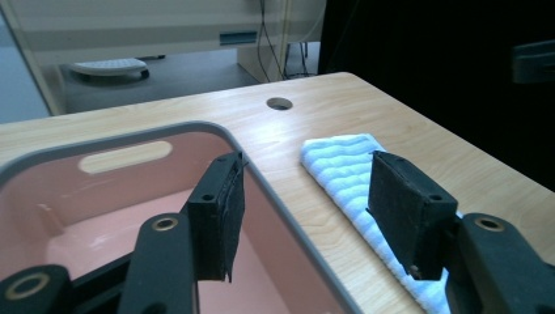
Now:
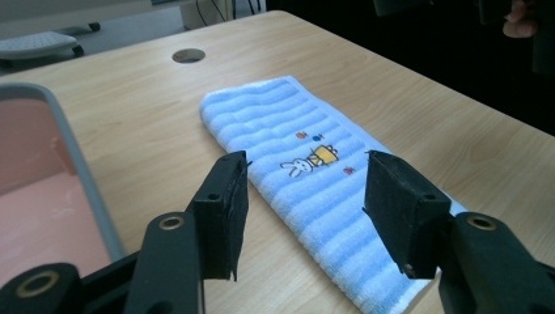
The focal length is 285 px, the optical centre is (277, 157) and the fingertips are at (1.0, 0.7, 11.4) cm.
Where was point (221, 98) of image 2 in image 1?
[319, 146]
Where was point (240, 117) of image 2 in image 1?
[334, 163]
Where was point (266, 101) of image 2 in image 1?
[352, 152]
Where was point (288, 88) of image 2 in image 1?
[368, 144]
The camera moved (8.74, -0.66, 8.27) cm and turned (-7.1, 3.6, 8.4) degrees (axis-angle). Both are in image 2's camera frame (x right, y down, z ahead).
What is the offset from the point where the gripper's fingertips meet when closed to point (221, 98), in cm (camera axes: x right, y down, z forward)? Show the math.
In image 1: (319, 146)
Lens distortion: small
Corrected for the turn = (319, 146) rotated by (7.1, -3.6, -8.4) degrees = (297, 106)
Disparity in x = 297 - 221 = 76 px
Pixels from centre = 297 - 277 = 20 px
Depth = (focal length * move right - pixels from centre * move ahead) / disparity = (285 * 8.74 - 20 * 8.27) / 76 = (2490.9 - 165.4) / 76 = 2325.5 / 76 = 30.6 cm
Right of the camera = (x - centre x) * depth / focal length = (221 - 277) * 30.6 / 285 = -6.0 cm
Down from the camera = (y - centre y) * depth / focal length = (98 - 157) * 30.6 / 285 = -6.3 cm
From the fingertips = (right, down, depth) - fingertips = (-6.0, -6.3, 30.6) - (1.0, 0.7, 11.4) = (-7.0, -7.0, 19.2) cm
Would the fingertips close on that exact spot? no
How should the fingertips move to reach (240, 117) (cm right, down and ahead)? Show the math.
In image 1: (334, 163)
Lens distortion: small
Corrected for the turn = (334, 163) rotated by (7.1, -3.6, -8.4) degrees = (314, 121)
Disparity in x = 314 - 240 = 74 px
Pixels from centre = 314 - 277 = 37 px
Depth = (focal length * move right - pixels from centre * move ahead) / disparity = (285 * 8.74 - 37 * 8.27) / 74 = (2490.9 - 305.99) / 74 = 2184.91 / 74 = 29.5 cm
Right of the camera = (x - centre x) * depth / focal length = (240 - 277) * 29.5 / 285 = -3.8 cm
Down from the camera = (y - centre y) * depth / focal length = (117 - 157) * 29.5 / 285 = -4.1 cm
From the fingertips = (right, down, depth) - fingertips = (-3.8, -4.1, 29.5) - (1.0, 0.7, 11.4) = (-4.8, -4.8, 18.1) cm
Would the fingertips close on that exact spot? no
